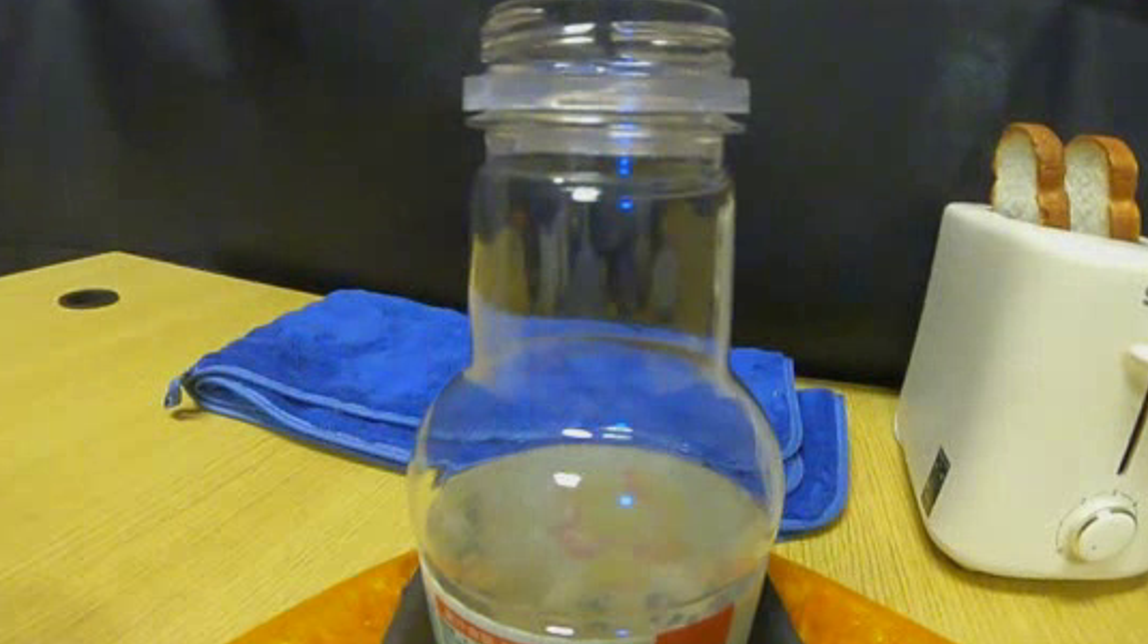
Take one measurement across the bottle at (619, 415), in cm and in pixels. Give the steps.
Physical size ≈ 5.0 cm
Edges: (428, 415), (762, 415)
Apparent size = 762 − 428 = 334 px
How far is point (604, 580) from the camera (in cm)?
8.2
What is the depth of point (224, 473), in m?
0.279
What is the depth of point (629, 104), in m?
0.082
